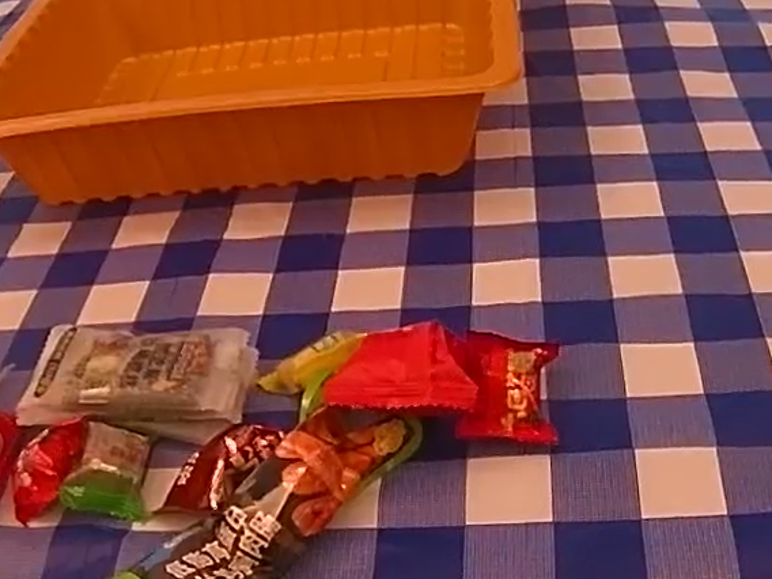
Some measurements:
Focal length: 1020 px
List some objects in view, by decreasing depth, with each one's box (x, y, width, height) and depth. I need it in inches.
- clear plastic snack packet: [18, 326, 239, 113], 14.0 in
- red snack packet: [454, 332, 106, 112], 13.6 in
- red snack packet: [11, 419, 77, 106], 13.2 in
- green snack packet: [58, 421, 93, 102], 13.1 in
- red snack packet: [160, 423, 121, 89], 13.0 in
- red snack packet: [321, 322, 157, 91], 13.0 in

